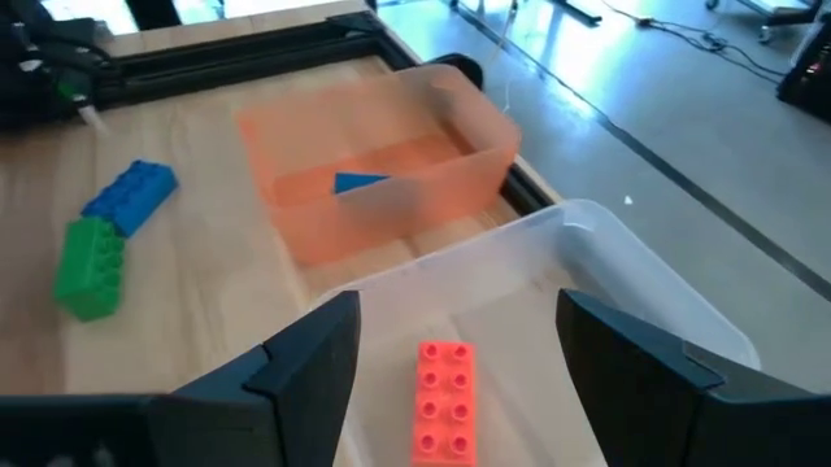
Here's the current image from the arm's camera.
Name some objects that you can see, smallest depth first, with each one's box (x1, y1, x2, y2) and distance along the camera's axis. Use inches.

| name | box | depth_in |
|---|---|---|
| red toy brick | [412, 341, 477, 467] | 8.5 |
| green toy brick | [53, 217, 125, 322] | 10.0 |
| clear plastic bin | [321, 201, 760, 467] | 11.2 |
| blue toy brick | [334, 173, 388, 193] | 12.2 |
| blue toy brick | [82, 160, 178, 237] | 12.7 |
| orange plastic bin | [238, 65, 519, 265] | 15.0 |

